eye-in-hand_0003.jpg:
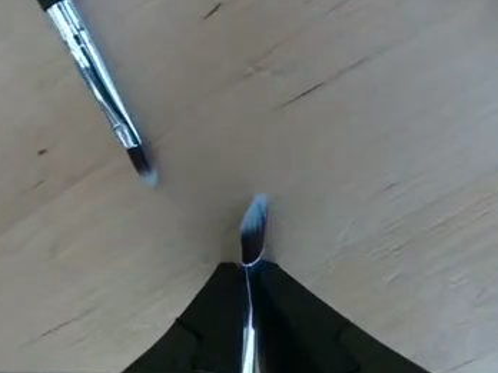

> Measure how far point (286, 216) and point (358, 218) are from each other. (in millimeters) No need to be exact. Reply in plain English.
The vector from point (286, 216) to point (358, 218) has a length of 13 millimetres.
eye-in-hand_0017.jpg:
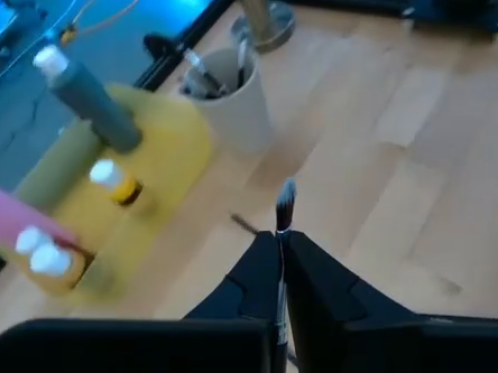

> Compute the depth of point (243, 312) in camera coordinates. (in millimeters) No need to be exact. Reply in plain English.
The estimated depth of point (243, 312) from the camera is 61 millimetres.
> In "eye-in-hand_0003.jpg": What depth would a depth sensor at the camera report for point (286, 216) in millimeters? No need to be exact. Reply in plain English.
From where the picture was taken, point (286, 216) is about 84 millimetres away.
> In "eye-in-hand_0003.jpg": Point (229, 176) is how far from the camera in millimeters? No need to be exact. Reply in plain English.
The range from the camera to point (229, 176) is 77 millimetres.
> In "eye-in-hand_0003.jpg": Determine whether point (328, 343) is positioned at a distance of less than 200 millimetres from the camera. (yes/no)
yes
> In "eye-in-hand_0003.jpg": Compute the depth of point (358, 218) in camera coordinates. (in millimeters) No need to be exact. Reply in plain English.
From where the picture was taken, point (358, 218) is about 85 millimetres away.
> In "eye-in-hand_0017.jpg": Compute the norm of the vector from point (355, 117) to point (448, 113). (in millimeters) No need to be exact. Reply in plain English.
A string stretched from point (355, 117) to point (448, 113) would measure 97 millimetres.
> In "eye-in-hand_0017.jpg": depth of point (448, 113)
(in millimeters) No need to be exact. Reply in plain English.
Along the camera's viewing axis, point (448, 113) is 390 millimetres out.
